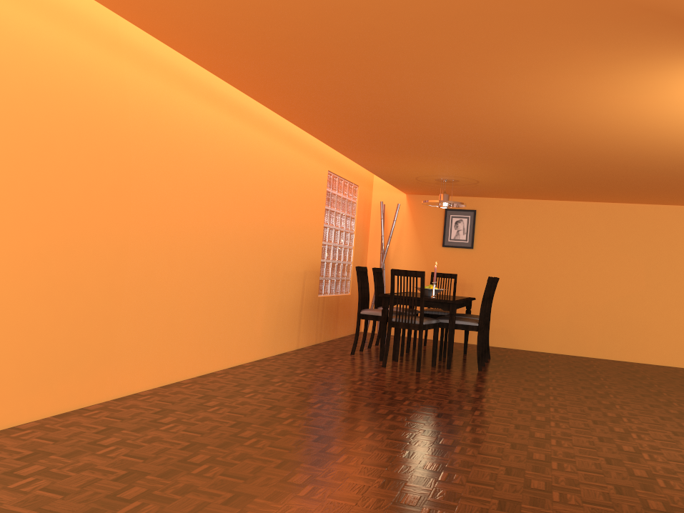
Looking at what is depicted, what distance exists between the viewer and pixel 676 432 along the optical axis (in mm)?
3593

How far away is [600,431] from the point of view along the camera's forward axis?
346cm

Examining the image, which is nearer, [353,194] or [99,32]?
[99,32]

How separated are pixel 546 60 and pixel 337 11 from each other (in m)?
0.93

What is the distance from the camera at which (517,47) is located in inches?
99.5

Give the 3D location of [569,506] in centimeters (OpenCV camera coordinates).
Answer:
(81, 90, 227)

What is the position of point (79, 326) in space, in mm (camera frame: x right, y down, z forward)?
(-1258, 334, 3031)

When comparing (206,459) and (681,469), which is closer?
(206,459)

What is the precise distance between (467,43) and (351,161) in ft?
14.4

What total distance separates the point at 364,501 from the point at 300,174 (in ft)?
12.3

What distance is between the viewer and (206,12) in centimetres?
242

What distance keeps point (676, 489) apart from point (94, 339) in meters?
2.70

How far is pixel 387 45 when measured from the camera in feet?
8.59

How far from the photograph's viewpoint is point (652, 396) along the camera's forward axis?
4.73m

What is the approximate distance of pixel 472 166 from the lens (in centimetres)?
537

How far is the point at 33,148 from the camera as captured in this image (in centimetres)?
269

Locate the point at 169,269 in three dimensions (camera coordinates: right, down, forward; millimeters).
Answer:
(-1014, 74, 3725)

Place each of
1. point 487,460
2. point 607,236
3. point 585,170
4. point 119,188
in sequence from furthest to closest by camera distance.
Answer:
point 607,236
point 585,170
point 119,188
point 487,460

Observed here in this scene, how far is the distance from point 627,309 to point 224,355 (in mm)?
4628

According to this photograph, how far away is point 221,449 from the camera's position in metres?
2.61

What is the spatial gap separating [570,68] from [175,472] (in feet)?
7.50

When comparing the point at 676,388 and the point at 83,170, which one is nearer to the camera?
the point at 83,170

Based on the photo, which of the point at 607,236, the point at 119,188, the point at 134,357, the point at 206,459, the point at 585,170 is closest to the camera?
the point at 206,459
